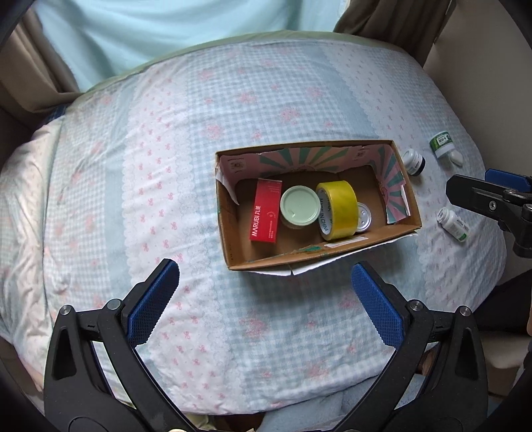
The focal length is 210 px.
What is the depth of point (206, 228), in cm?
36.0
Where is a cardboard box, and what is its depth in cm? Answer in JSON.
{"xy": [396, 219], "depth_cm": 32.9}
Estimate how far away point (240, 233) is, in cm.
35.3
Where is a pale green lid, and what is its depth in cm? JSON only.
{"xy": [300, 201], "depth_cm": 33.7}
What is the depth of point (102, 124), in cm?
42.9
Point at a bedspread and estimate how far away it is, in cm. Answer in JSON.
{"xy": [237, 341], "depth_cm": 30.1}
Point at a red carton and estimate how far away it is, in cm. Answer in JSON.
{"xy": [265, 216], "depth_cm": 32.4}
